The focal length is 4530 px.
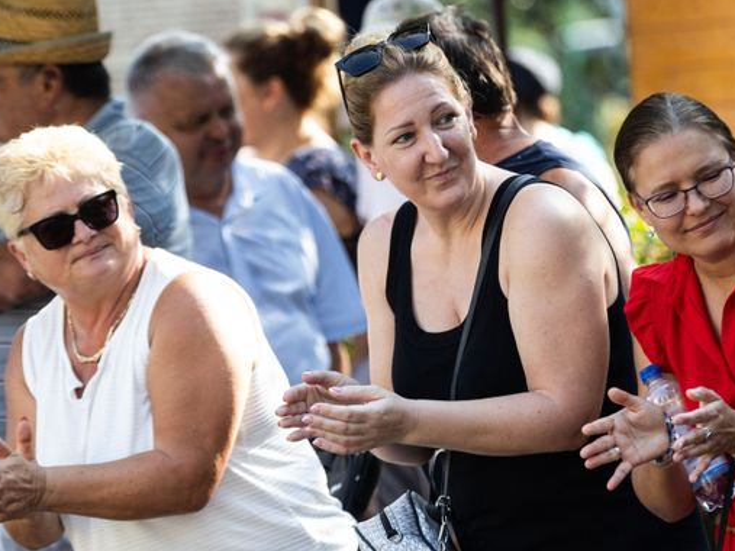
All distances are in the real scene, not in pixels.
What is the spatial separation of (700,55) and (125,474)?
47.3ft

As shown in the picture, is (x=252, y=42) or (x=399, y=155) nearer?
(x=399, y=155)

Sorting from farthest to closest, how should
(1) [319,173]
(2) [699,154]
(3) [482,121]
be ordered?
(1) [319,173], (3) [482,121], (2) [699,154]

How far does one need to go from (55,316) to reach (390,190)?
699 centimetres

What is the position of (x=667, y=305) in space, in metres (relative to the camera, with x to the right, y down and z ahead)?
(0.52, 0.05, 7.82)

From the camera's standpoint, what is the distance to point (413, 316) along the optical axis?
8.20 metres

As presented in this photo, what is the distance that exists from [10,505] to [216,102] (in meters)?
4.39

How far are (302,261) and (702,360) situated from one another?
4.81m

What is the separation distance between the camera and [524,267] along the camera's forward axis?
25.7 feet

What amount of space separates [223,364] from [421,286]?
39cm

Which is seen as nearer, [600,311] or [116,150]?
[600,311]

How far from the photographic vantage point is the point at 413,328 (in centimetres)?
818

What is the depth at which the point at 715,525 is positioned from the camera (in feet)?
27.0

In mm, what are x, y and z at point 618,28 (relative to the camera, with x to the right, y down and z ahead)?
(3107, -3062, 56212)

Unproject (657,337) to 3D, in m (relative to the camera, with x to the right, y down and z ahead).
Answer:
(0.50, 0.11, 7.87)

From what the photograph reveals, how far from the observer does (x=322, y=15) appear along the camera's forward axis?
13.9 meters

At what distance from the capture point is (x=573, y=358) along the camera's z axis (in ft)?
25.6

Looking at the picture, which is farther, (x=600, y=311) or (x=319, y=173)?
(x=319, y=173)

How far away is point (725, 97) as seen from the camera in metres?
22.2

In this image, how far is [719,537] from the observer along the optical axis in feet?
25.7

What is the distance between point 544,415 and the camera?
7692 mm

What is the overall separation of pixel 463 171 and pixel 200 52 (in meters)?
4.44

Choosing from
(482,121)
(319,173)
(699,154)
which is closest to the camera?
(699,154)
